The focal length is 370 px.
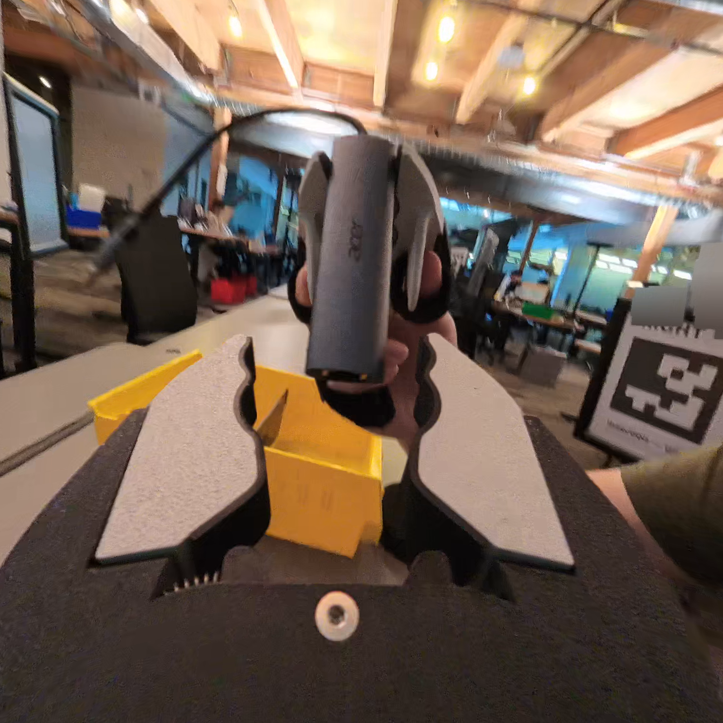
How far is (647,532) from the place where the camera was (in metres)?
0.332

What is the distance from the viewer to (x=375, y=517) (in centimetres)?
34.0

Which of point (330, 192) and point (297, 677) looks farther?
point (330, 192)

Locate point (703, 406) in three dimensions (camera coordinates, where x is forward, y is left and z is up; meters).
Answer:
(0.648, -0.571, -0.074)

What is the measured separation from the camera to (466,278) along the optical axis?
2.775 metres

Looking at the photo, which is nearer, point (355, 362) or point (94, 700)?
point (94, 700)

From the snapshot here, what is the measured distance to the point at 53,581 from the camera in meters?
0.053

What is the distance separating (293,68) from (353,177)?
6.033m

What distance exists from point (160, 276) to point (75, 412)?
101.7 cm

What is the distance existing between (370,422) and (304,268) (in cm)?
9.5

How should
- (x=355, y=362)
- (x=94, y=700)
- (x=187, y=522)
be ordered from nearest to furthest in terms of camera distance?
(x=94, y=700) < (x=187, y=522) < (x=355, y=362)

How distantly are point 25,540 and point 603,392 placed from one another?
91.1 centimetres

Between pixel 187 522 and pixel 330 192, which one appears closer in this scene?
pixel 187 522

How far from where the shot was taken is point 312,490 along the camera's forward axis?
13.21 inches

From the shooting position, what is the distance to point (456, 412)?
0.302 feet

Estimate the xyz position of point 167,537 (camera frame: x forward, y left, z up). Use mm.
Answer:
(60, 33, -30)

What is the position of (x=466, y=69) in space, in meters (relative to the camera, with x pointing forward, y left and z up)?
(4.646, -1.294, 3.674)

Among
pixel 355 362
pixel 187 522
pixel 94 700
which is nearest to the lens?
pixel 94 700

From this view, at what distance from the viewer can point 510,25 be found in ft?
11.498

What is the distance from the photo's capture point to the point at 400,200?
6.81 inches

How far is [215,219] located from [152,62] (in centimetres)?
199.4

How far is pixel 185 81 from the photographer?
4.817 metres
